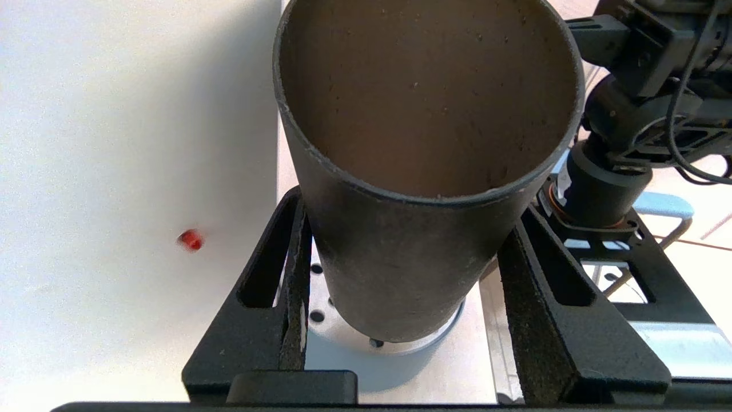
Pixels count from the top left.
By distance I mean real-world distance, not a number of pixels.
From the spot at pixel x=649, y=70 to the spot at pixel x=340, y=337 it is 30.1 centimetres.
For the spot at pixel x=502, y=64 versus the spot at pixel x=224, y=335, the deeper object is the spot at pixel x=502, y=64.
The spot at pixel x=649, y=70 is more remote from the camera than the spot at pixel x=340, y=337 by 9.3 centimetres.
Looking at the spot at pixel x=653, y=367 and the spot at pixel x=397, y=55, what sits nearer the lens is the spot at pixel x=653, y=367.
